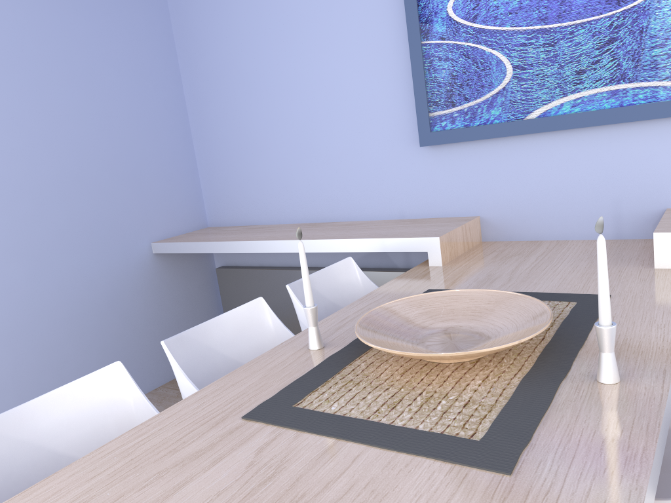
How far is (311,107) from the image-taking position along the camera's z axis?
310cm

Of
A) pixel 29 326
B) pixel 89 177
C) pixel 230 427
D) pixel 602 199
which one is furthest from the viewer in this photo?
pixel 89 177

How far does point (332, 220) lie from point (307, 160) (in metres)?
0.36

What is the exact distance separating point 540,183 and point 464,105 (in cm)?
48

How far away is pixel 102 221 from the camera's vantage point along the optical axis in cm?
314

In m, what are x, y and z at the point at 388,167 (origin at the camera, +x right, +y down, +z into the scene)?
(0.27, -0.42, 2.93)

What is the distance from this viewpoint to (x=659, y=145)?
2248 millimetres

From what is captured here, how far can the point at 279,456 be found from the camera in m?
1.10

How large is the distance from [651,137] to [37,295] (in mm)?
2827

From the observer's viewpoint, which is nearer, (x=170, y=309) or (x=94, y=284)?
(x=94, y=284)

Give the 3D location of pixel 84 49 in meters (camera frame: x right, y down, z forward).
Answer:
(-1.32, -1.06, 3.05)

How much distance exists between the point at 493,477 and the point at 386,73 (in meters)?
2.24

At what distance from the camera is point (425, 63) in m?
2.62

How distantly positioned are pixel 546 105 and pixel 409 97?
2.17 ft

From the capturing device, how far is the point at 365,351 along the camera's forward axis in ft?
5.10

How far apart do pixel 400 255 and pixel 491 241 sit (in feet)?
1.64

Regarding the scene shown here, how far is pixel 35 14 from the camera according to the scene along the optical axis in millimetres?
2843

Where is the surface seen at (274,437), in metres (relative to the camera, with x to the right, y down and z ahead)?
(-0.12, 0.37, 1.17)

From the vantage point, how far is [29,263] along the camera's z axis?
281 cm

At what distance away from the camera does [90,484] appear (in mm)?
1088

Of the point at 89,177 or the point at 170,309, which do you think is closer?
the point at 89,177

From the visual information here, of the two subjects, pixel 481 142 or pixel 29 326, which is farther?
pixel 29 326

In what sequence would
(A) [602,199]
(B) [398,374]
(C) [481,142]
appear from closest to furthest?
(B) [398,374] < (A) [602,199] < (C) [481,142]
